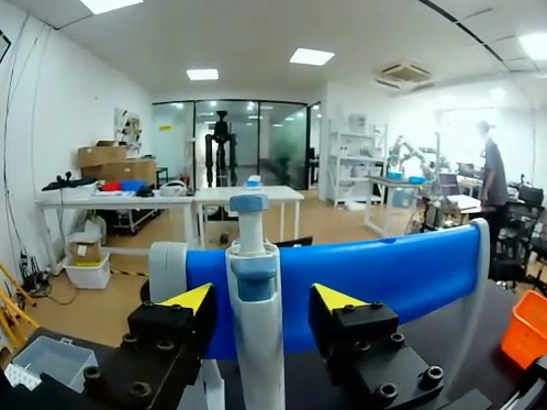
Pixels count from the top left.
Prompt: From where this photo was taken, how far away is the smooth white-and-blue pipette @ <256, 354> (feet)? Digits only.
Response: 0.3

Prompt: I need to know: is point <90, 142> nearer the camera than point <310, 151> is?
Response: Yep

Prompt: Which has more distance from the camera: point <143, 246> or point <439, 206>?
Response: point <143, 246>

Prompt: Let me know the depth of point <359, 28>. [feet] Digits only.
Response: 6.7

